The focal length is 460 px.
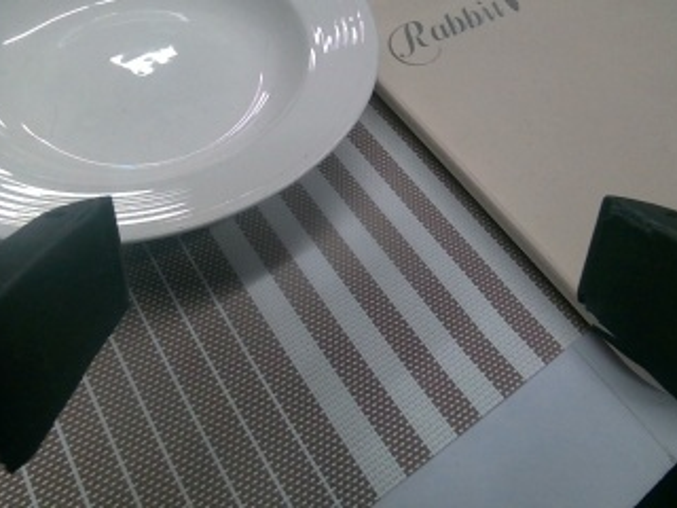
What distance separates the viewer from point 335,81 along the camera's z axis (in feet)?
0.634

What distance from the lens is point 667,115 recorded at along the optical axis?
0.808 feet

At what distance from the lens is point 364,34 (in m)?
0.205

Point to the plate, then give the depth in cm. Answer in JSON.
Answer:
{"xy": [119, 96], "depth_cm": 21.0}

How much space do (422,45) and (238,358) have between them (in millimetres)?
197

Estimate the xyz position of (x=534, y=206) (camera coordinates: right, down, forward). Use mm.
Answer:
(88, -22, 210)

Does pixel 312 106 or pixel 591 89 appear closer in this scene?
pixel 312 106

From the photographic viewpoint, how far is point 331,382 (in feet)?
0.539

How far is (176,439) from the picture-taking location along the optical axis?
0.149 metres

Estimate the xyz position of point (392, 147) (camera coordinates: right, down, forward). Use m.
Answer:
(0.026, -0.051, 0.222)

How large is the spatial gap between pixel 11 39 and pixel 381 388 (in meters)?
0.232

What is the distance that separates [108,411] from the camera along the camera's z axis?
0.150 metres

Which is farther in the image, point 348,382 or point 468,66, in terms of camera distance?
point 468,66

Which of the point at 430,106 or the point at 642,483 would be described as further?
the point at 430,106

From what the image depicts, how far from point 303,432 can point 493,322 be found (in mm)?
86

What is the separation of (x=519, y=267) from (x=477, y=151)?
0.202 ft

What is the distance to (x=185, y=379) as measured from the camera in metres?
0.158

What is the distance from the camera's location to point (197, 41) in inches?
9.15
